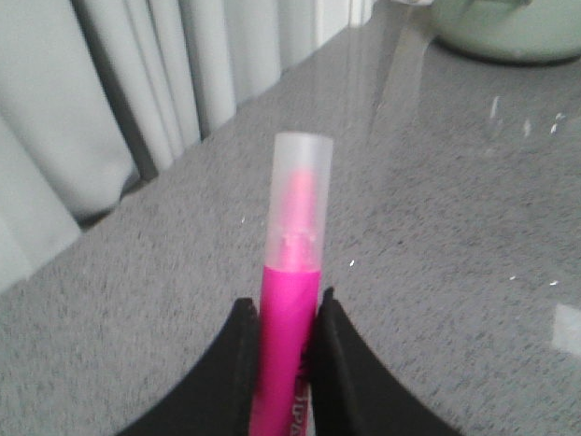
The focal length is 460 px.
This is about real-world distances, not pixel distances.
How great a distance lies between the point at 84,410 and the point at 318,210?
0.853ft

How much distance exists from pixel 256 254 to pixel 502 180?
257 mm

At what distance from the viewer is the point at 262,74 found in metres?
0.626

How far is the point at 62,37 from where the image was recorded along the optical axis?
364 mm

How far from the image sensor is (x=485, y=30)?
25.56 inches

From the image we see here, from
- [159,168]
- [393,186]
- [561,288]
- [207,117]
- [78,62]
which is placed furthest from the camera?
[207,117]

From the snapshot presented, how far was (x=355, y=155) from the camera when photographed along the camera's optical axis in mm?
500

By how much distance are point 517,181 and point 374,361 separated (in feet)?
1.415

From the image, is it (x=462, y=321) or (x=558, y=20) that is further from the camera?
(x=558, y=20)

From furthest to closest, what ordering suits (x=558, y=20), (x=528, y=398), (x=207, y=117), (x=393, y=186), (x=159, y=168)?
(x=558, y=20) > (x=207, y=117) > (x=159, y=168) > (x=393, y=186) > (x=528, y=398)

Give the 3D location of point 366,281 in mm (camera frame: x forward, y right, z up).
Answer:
(369, 61, -50)

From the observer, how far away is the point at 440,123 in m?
0.545

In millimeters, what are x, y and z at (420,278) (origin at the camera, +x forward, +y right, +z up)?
(370, 104, -48)

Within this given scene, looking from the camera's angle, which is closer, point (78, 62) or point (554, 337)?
point (554, 337)

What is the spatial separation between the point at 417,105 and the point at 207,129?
0.265 meters

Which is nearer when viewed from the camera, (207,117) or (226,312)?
(226,312)

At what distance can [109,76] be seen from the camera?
0.423 m

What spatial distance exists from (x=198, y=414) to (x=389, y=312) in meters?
0.295

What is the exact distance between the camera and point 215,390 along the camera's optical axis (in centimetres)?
7.4

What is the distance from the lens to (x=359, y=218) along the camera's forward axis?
0.424 m

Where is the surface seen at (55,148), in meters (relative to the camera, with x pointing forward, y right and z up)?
(0.399, -0.203, 0.060)

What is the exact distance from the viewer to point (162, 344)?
33.0cm

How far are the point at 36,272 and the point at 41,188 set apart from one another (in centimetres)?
7.1
